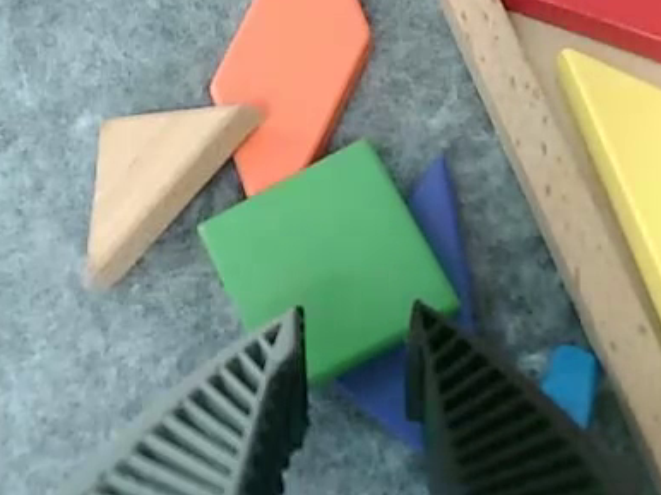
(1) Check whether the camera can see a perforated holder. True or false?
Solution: False.
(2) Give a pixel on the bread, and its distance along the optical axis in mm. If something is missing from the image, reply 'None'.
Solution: None
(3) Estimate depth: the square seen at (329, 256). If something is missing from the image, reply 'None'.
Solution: 137 millimeters.
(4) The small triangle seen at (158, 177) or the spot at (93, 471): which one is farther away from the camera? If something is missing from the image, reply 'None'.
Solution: The small triangle seen at (158, 177).
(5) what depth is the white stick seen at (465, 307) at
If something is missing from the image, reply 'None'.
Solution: None
